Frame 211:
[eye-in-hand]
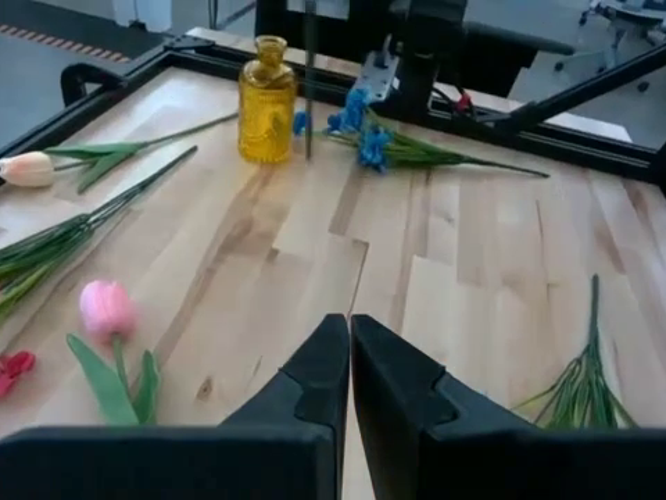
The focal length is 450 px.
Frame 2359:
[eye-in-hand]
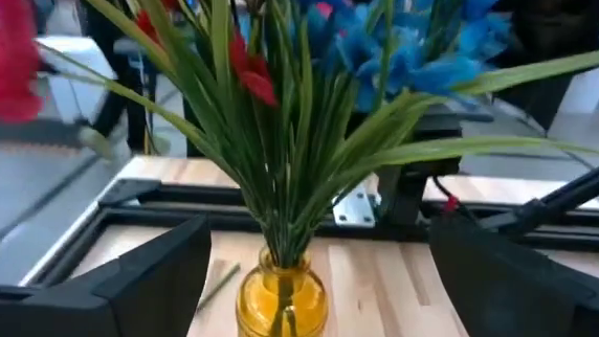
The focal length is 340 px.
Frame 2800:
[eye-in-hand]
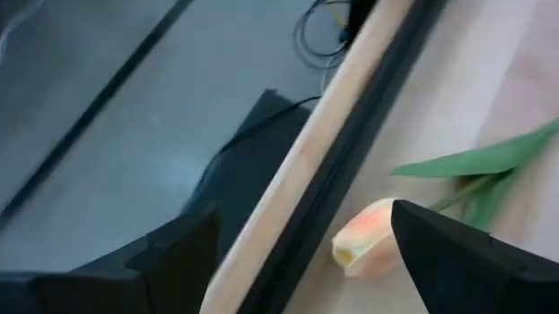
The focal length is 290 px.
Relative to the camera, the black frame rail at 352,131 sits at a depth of 16.8 cm.
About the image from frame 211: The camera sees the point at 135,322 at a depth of 32.9 cm.
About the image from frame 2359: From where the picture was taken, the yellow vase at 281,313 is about 20.4 cm away.
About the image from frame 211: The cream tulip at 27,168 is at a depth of 40.4 cm.
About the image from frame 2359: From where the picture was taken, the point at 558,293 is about 6.2 cm away.
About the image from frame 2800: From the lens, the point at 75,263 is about 104.8 cm away.
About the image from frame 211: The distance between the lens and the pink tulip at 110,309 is 30.6 cm.
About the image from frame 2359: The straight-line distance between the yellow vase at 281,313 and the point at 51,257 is 27.8 cm.
